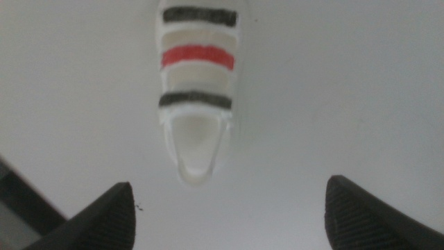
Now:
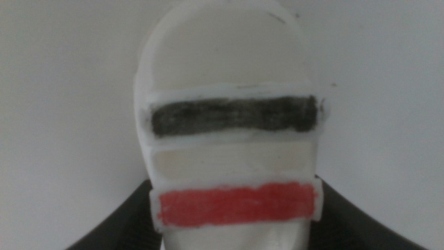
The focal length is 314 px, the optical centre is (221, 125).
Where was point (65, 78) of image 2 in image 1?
[122, 18]
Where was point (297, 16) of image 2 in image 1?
out of view
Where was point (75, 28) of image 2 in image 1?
out of view
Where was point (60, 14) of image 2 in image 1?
out of view
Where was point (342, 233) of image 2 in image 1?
on the gripper
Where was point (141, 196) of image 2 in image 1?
on the gripper
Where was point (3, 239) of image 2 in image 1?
[76, 113]
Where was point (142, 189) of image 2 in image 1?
on the gripper
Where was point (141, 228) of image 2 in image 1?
on the gripper
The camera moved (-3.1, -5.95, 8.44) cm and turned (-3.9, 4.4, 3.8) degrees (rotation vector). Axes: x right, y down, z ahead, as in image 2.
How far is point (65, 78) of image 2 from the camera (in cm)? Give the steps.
Match in image 1: (122, 18)
Lens distortion: small
With the camera's turn undone = (122, 18) rotated by (3.9, -4.4, -3.8) degrees = (84, -2)
Disparity in y = -2 - 78 = -80 px
Pixels from centre = -2 - 125 = -127 px
Depth = (focal length · move down - pixels from centre · move ahead) / disparity = (314 · (-5.95) - (-127) · 8.44) / (-80) = (-1868.3 - (-1071.88)) / (-80) = -796.42 / (-80) = 10.0 cm
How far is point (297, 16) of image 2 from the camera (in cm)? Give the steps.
Match in image 1: out of view, so can't triangulate
Estimated depth ≈ 10.2 cm
